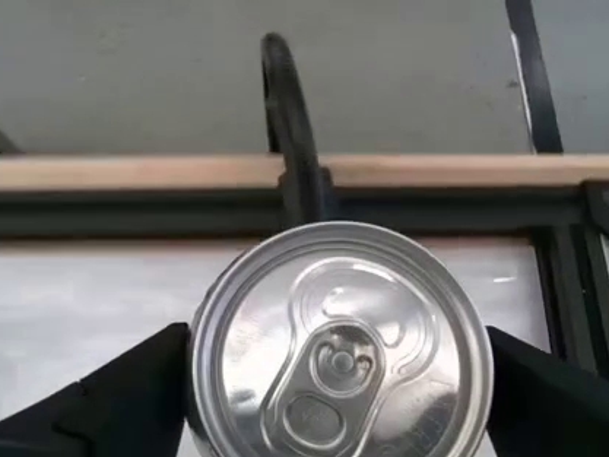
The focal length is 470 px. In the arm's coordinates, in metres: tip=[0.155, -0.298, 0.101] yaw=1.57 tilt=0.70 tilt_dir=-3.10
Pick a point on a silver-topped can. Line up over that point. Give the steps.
Silver-topped can: at (342, 364)
Spot straight below the gripper: (334, 344)
Gap right in the picture ≈ 0.000 m
Gap up in the picture ≈ -0.008 m
Picture right, in the arm's axes = (cos(yaw), sin(yaw)) = (cos(1.57), sin(1.57)) = (0.001, 1.000)
Picture up, in the arm's axes = (-sin(yaw), cos(yaw)) = (-1.000, 0.001)
Move = gap right * picture right + gap up * picture up = 0.000 * (0.001, 1.000) + (-0.008) * (-1.000, 0.001) = (0.008, 0.000) m
Goal = tip + move = (0.155, -0.298) + (0.008, 0.000) = (0.163, -0.298) m
Length of the move = sqrt(0.008^2 + 0.000^2) = 0.008 m
Lined up before moving (within 0.02 m)? 0.008 < 0.02, so yes
